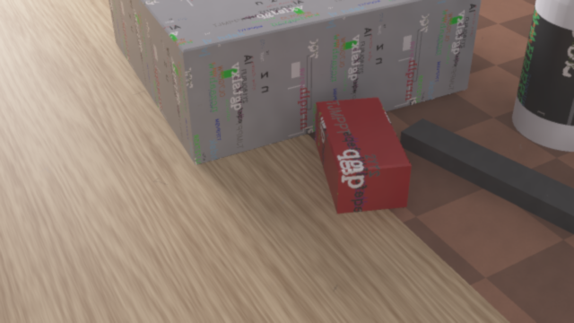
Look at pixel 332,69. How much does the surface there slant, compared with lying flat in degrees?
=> About 90°
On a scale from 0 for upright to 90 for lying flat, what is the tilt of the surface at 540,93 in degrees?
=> About 0°
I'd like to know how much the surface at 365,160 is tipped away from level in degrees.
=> About 0°
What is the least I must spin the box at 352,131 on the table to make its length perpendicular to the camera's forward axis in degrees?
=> About 82°
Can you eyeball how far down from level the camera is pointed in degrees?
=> About 35°
